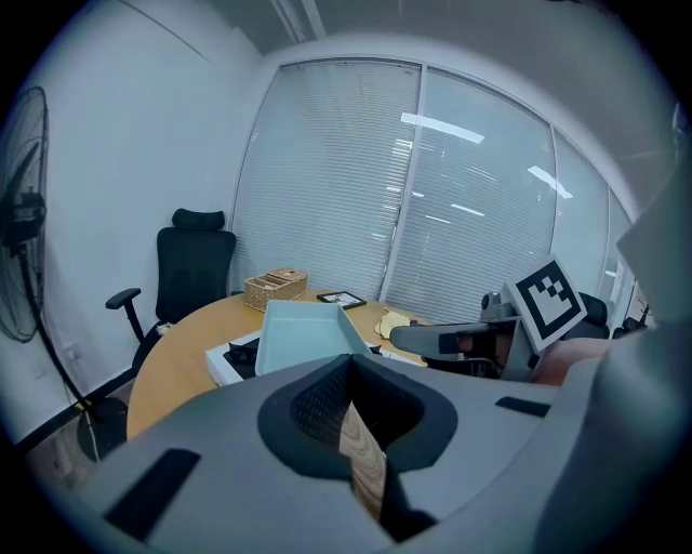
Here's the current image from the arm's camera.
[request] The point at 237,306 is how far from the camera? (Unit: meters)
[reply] 0.499 m
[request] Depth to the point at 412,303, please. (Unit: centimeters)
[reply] 84.8 cm
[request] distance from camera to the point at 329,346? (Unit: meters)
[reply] 0.275 m
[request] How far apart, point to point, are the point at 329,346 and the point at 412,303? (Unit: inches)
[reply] 27.3 in
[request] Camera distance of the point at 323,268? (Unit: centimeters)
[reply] 90.9 cm
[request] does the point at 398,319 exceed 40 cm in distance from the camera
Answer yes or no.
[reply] yes
